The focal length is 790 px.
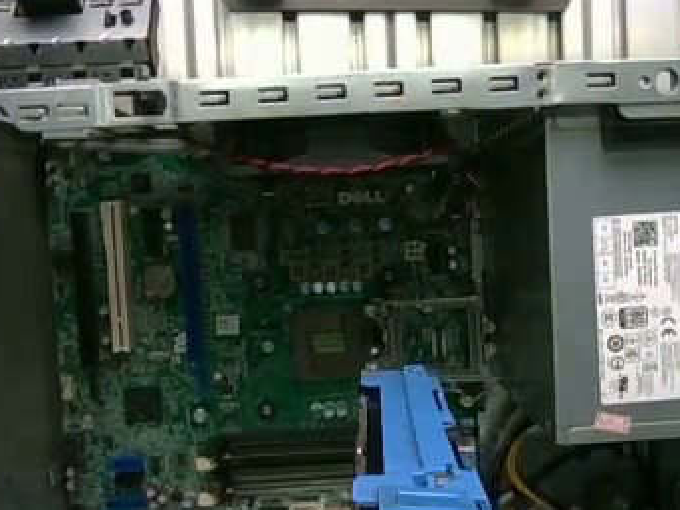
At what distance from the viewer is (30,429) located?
1.362ft

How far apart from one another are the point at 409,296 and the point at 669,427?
0.573 ft

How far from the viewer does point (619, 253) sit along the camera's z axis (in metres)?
0.32

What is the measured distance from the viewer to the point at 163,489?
0.47m

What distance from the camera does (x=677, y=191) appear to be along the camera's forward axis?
0.32m

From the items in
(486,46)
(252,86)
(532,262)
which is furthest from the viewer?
(486,46)

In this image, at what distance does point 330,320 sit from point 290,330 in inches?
0.94

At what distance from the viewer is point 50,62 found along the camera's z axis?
0.34 meters

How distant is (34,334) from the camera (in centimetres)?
42.3

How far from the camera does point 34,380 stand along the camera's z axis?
0.42 meters

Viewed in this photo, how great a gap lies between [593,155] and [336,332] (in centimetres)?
19.9

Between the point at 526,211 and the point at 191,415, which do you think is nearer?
the point at 526,211

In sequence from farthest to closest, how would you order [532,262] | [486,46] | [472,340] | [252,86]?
1. [486,46]
2. [472,340]
3. [532,262]
4. [252,86]

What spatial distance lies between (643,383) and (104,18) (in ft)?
0.90

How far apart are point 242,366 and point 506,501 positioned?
0.18m

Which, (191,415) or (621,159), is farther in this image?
(191,415)

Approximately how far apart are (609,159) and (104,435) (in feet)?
1.06

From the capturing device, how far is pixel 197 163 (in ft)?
1.49

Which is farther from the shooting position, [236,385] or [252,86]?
[236,385]

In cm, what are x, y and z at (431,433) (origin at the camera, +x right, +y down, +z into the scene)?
(2.2, 4.2, 18.5)

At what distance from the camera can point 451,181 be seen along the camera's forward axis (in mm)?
454

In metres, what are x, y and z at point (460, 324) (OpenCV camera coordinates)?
(0.071, 0.041, 0.459)

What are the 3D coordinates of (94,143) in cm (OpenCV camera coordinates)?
(-13.6, -6.1, 43.9)
